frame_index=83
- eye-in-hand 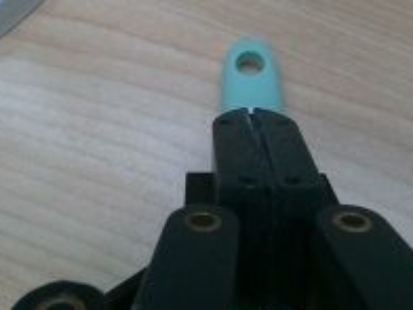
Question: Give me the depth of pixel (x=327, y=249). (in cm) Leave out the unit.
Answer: 6.7

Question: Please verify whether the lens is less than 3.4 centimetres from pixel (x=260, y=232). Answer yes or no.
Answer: No

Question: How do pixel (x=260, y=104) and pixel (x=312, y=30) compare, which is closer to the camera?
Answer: pixel (x=260, y=104)

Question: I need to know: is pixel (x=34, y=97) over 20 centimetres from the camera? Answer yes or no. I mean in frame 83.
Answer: No

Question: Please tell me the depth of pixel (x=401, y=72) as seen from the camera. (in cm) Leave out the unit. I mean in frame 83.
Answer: 12.8

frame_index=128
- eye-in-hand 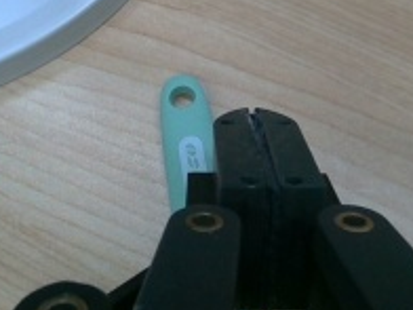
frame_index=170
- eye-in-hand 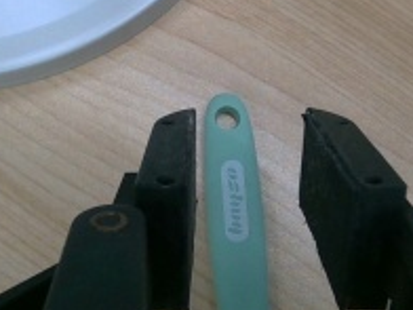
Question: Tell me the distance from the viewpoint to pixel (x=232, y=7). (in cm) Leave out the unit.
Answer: 15.9

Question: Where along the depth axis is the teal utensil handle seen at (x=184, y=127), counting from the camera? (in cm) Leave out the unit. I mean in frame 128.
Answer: 13.8

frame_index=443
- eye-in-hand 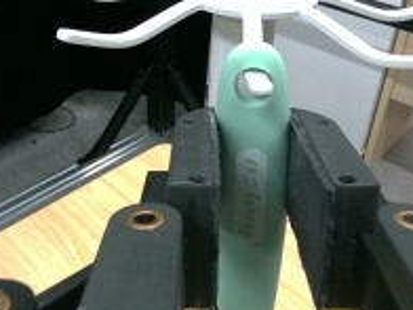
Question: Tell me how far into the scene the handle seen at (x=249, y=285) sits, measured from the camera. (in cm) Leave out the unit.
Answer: 13.5

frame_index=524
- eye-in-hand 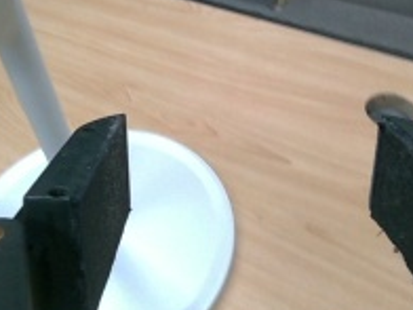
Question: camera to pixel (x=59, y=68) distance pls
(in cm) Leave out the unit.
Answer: 49.6

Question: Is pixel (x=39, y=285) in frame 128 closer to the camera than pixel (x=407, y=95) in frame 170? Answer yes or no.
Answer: Yes

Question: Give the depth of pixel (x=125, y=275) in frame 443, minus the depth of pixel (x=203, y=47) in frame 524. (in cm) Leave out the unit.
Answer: -45.1

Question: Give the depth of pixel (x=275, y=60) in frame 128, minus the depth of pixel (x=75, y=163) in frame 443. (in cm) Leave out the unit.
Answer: -152.0

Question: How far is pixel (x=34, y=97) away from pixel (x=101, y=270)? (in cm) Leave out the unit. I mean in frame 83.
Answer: 5.5

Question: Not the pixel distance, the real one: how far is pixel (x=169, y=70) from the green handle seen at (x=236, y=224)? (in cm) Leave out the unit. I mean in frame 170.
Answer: 5.7

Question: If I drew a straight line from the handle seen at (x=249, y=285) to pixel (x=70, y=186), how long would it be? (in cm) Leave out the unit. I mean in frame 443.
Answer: 152.9

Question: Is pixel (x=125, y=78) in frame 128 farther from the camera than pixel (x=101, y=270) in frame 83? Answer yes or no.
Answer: Yes

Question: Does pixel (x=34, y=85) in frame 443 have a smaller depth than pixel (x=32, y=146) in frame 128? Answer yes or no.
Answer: No

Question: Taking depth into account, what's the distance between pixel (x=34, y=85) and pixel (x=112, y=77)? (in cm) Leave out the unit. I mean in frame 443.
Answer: 36.7

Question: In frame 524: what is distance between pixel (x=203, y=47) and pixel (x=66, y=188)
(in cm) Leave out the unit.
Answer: 45.7

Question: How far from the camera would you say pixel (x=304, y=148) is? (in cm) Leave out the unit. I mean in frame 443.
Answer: 9.0

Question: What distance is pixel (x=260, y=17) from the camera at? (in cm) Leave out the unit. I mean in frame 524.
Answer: 164.1

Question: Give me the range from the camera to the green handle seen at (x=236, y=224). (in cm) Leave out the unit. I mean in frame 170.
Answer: 14.1

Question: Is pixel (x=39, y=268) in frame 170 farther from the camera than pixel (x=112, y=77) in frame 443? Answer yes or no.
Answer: No

